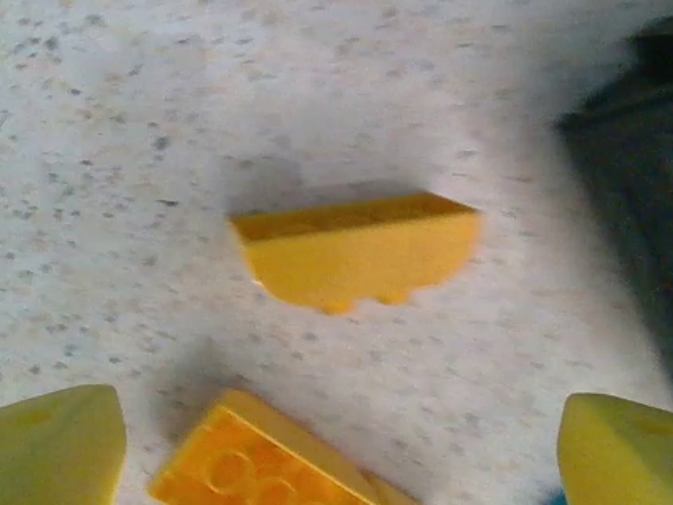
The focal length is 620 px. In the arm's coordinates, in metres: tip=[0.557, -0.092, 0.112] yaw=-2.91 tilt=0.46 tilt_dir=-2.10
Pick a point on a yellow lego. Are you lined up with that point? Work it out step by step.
Yellow lego: pixel (323, 259)
Where the gripper would land: (239, 270)
Gap right in the picture ≈ 0.015 m
Gap up in the picture ≈ 0.009 m
Picture right, in the arm's axes = (cos(yaw), sin(yaw)) = (cos(-2.91), sin(-2.91)) = (-0.973, -0.230)
Picture up, in the arm's axes = (-sin(yaw), cos(yaw)) = (0.230, -0.973)
Move = gap right * picture right + gap up * picture up = 0.015 * (-0.973, -0.230) + 0.009 * (0.230, -0.973) = (-0.013, -0.012) m
New position = tip + move = (0.557, -0.092) + (-0.013, -0.012) = (0.544, -0.104) m
Length of the move = sqrt((-0.013)^2 + (-0.012)^2) = 0.018 m
Lined up (within 0.02 m)? 0.018 < 0.02, so yes
